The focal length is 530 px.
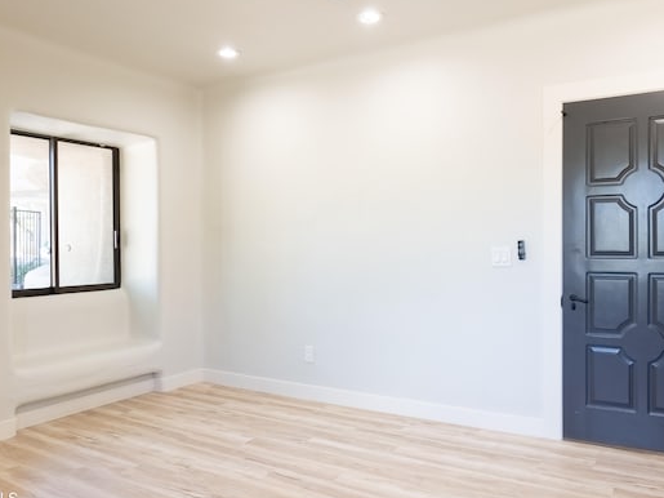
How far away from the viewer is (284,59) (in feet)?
13.9

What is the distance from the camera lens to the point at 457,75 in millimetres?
3702

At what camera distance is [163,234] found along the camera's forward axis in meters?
4.70

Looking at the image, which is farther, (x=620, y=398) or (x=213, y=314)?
(x=213, y=314)

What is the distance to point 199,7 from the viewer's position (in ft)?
10.7

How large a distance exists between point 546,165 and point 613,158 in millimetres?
382

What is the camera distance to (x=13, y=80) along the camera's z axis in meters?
3.64

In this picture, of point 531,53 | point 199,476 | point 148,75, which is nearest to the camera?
point 199,476

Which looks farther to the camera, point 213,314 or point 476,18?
point 213,314

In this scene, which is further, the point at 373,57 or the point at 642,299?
the point at 373,57

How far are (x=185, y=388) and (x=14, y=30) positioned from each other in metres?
3.08

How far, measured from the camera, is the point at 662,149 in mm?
3049

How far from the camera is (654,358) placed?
122 inches

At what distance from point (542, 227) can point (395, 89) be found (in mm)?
1475

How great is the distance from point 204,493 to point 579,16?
3.53 m

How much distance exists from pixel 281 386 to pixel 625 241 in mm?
2857

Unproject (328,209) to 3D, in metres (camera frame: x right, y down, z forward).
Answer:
(-0.03, -0.32, 4.27)

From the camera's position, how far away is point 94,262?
4.80 metres

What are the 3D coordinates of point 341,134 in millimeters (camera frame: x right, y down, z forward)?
(72, -906, 4197)

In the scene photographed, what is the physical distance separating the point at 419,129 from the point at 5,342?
3208mm

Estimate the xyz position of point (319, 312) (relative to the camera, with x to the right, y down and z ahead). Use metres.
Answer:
(-0.11, 0.52, 4.33)

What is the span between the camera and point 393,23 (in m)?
3.52

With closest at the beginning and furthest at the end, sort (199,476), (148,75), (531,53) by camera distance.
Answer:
(199,476) < (531,53) < (148,75)
